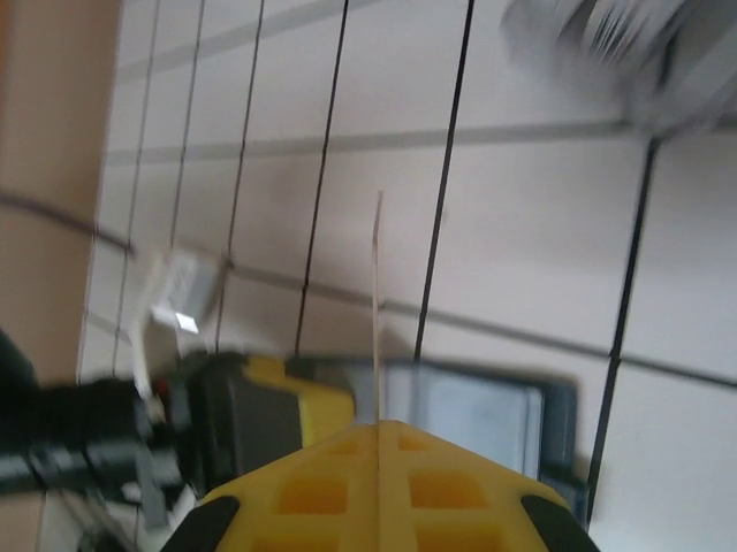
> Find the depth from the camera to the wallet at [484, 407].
0.224m
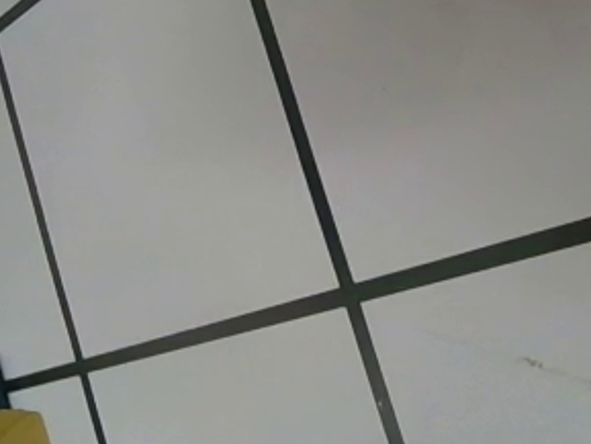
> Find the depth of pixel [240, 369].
0.193m
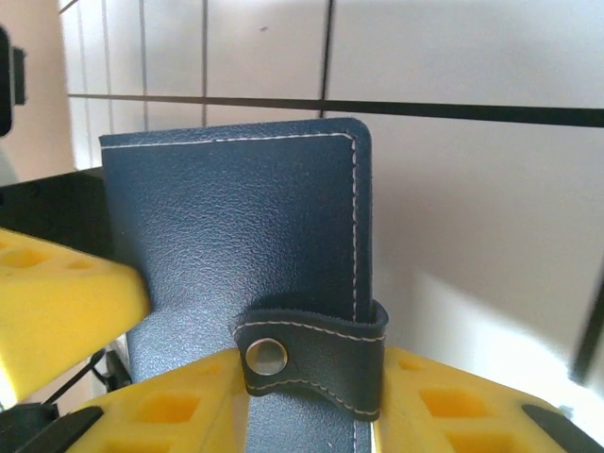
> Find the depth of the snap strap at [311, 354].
0.080m
